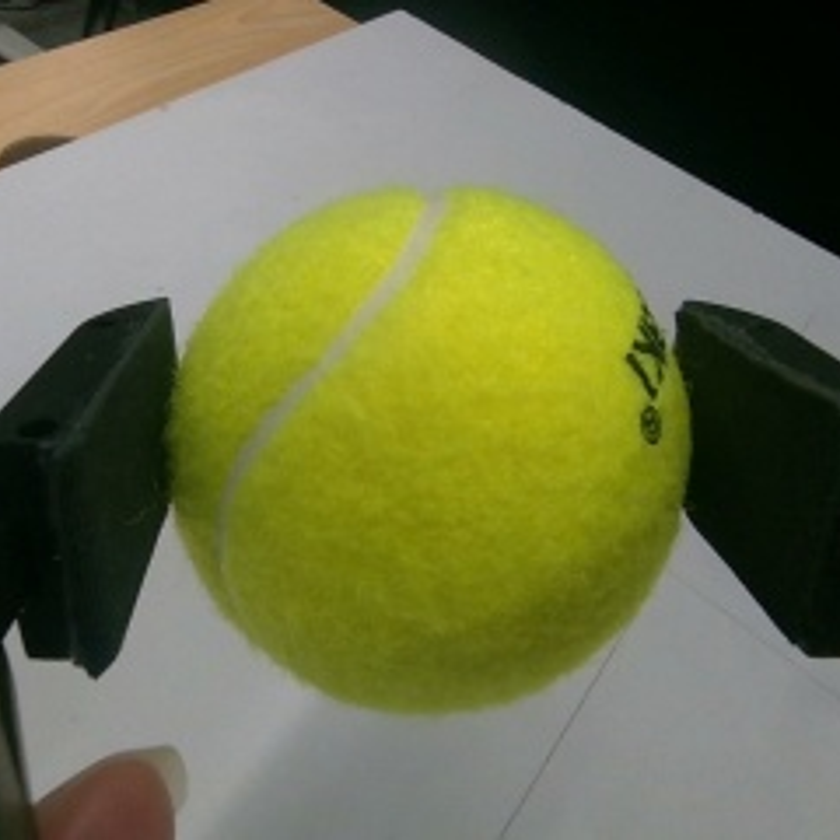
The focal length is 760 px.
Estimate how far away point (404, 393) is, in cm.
8.3
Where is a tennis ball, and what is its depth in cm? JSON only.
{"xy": [428, 421], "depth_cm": 8.3}
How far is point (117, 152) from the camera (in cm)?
34.0
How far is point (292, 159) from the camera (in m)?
0.36
